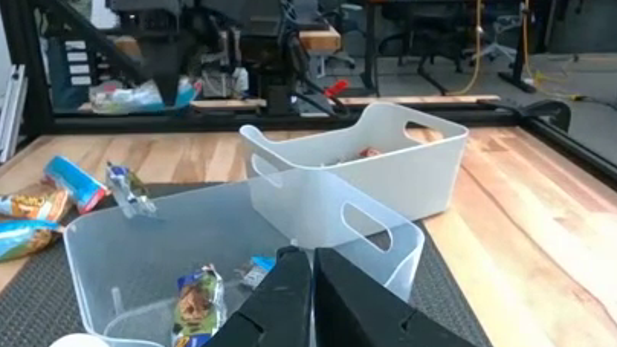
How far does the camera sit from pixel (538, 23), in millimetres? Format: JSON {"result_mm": 3710}
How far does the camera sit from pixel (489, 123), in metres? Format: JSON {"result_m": 0.79}
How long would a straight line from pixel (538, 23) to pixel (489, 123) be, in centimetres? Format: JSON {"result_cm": 336}
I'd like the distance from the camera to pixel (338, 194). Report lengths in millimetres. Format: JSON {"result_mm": 374}
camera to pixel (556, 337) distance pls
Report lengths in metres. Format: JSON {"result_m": 0.34}
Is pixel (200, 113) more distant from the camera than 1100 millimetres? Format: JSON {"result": false}
